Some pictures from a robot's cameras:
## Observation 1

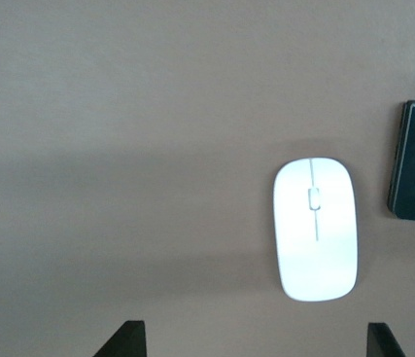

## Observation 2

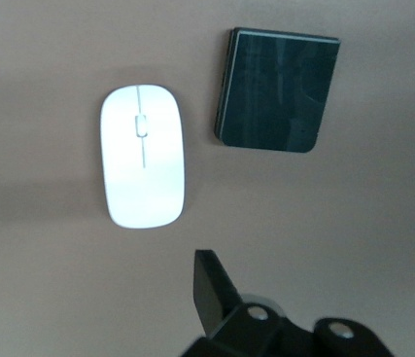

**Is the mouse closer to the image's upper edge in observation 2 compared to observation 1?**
yes

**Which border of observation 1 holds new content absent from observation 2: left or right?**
left

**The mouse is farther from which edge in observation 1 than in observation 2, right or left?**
left

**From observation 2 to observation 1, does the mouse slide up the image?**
no

